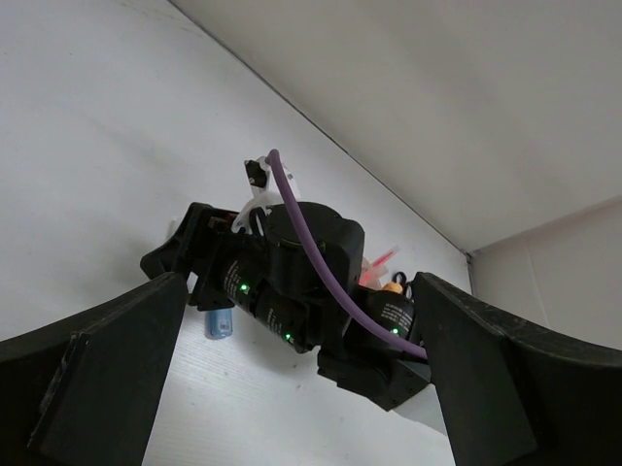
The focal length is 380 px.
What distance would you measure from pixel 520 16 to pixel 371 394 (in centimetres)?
63.6

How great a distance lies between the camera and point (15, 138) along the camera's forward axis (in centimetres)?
37.8

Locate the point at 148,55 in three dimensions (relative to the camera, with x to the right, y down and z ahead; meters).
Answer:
(-0.239, -0.264, 0.544)

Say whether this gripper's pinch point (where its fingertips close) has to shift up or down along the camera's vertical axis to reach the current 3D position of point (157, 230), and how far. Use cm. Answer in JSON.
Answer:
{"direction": "up", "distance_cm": 2.5}

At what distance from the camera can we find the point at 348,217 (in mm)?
741

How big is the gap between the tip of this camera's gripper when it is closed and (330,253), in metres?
0.11

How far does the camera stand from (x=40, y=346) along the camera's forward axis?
77mm

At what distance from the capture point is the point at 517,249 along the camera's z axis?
1049 millimetres

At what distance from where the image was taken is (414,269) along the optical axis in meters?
0.85

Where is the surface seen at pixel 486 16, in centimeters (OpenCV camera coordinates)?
(27.9, -35.8, 60.7)

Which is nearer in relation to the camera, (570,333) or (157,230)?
(157,230)

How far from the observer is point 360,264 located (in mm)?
287

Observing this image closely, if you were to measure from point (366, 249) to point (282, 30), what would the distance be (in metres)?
0.43

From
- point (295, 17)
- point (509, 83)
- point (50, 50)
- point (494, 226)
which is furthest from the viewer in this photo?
point (494, 226)

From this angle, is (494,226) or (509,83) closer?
(509,83)

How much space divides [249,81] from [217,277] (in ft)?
1.54

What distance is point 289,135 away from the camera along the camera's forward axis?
711 millimetres

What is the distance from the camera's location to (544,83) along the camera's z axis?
2.231 ft

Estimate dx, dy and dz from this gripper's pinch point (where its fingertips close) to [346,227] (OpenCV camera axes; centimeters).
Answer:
(2.9, -2.4, 12.0)

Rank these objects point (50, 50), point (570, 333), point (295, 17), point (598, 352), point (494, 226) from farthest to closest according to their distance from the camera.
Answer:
1. point (494, 226)
2. point (570, 333)
3. point (295, 17)
4. point (50, 50)
5. point (598, 352)

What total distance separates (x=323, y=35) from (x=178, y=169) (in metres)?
0.37

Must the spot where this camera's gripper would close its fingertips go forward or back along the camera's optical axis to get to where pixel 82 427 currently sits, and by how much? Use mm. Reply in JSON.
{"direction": "back", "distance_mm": 65}

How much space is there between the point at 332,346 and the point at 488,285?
91.8 centimetres

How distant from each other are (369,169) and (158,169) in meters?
0.54

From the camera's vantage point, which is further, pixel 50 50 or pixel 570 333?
pixel 570 333

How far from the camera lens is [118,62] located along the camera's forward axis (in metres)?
0.50

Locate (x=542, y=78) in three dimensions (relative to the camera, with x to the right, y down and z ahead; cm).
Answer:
(41.0, -28.7, 67.3)
